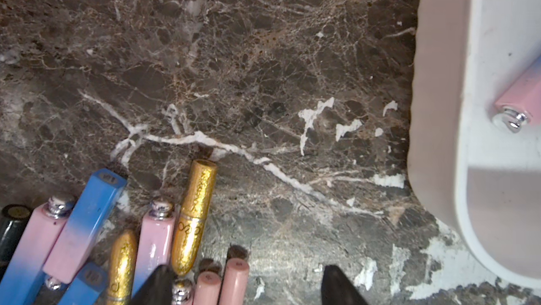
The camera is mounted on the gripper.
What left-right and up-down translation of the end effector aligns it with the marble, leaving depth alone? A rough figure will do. 0.06 m to the left / 0.05 m up
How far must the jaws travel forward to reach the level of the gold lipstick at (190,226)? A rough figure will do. Around 0.08 m
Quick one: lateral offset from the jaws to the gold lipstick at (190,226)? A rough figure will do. 0.04 m to the left
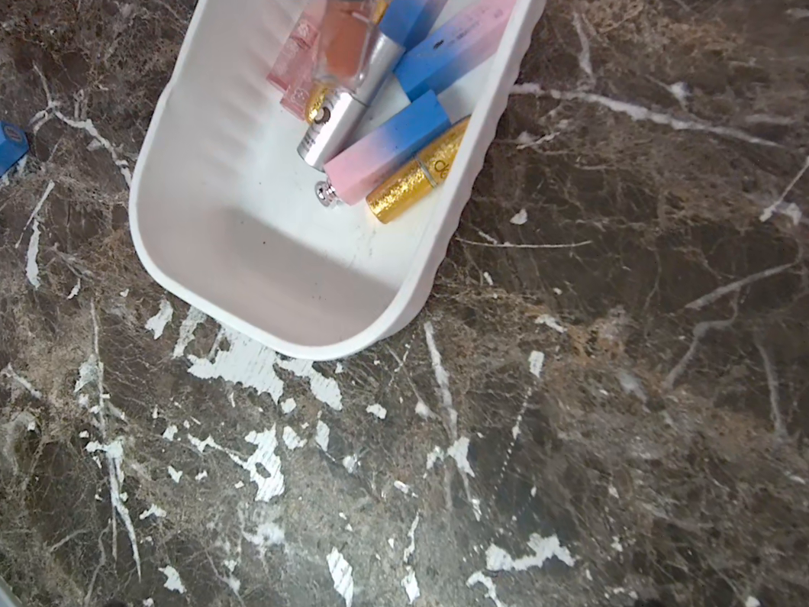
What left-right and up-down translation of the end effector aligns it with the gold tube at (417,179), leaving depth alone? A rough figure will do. 0.02 m to the right / 0.02 m up
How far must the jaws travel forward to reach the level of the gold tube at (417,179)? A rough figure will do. Around 0.20 m
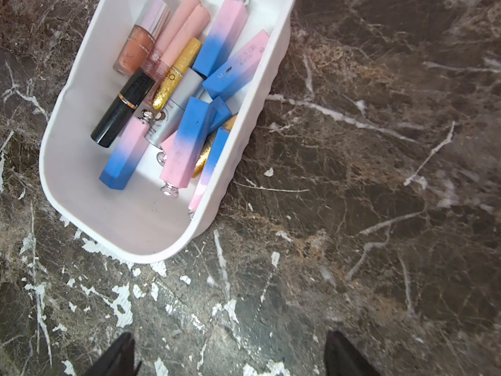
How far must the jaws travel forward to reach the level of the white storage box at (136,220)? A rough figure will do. Around 0.14 m
